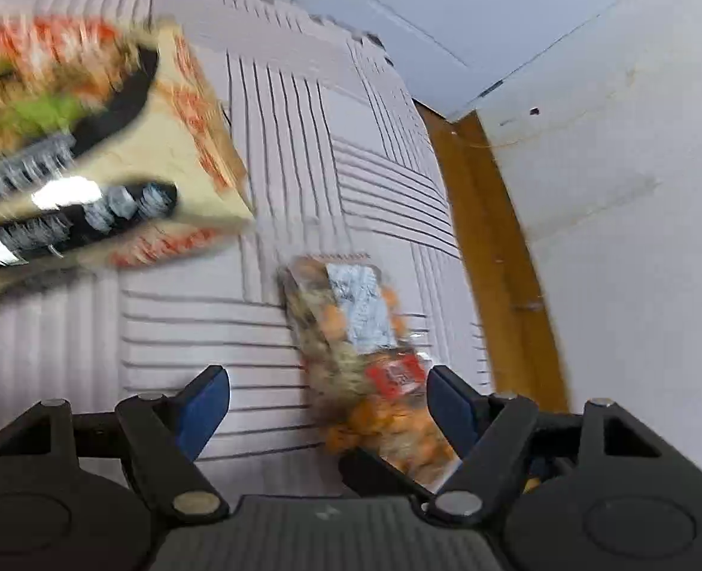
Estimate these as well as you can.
In terms of distance from the camera, by what margin does point 414,46 exceed point 159,384 (inches)? about 43.5 inches
From this vantage point, how far off is point 397,434 (inches)? about 7.8 inches
Give the depth of point 139,90 relative to the camera. In inches, please. about 6.3 inches
Which of these is closer to the viewer: point 390,238 or point 59,80? point 59,80
Work out how far point 106,389 is from the camera's viewpoint. In inches, please. about 6.0 inches
From point 414,46, how far is point 106,389 (inches)? about 55.5 inches
